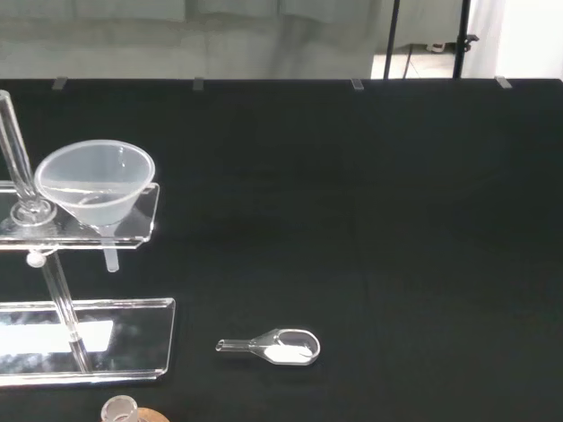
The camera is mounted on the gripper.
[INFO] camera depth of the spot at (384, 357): 57.4 centimetres
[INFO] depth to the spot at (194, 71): 123.8 centimetres
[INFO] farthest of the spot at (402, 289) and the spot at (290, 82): The spot at (290, 82)
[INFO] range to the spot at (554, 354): 58.6 centimetres
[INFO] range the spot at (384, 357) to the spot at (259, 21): 84.0 centimetres
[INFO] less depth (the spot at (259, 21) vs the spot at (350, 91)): The spot at (350, 91)
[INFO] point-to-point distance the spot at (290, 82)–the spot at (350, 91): 11.4 centimetres
